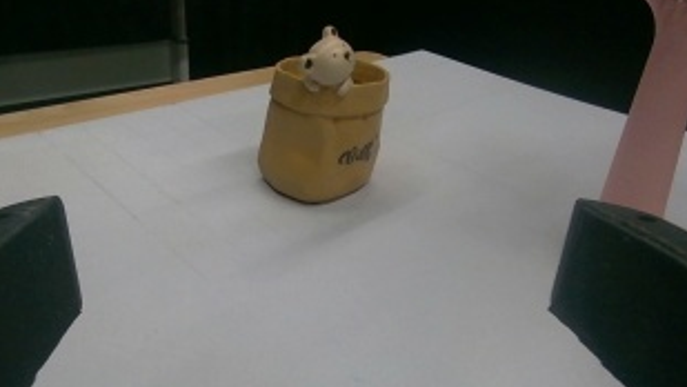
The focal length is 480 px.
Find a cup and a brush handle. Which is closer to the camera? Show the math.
Cup: at (325, 127), depth ≈ 29.1 cm
Brush handle: at (656, 134), depth ≈ 23.6 cm
Depths: 23.6 < 29.1
Closer to the camera: brush handle
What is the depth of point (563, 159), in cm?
42.6
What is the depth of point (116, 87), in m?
1.769
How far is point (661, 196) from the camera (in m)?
0.252
